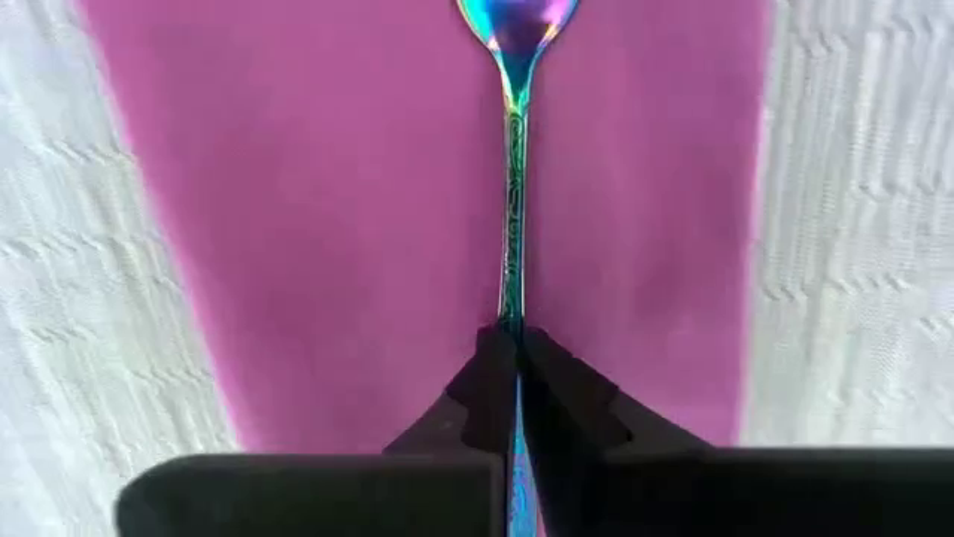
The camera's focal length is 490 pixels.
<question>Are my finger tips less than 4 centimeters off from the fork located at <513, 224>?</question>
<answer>yes</answer>
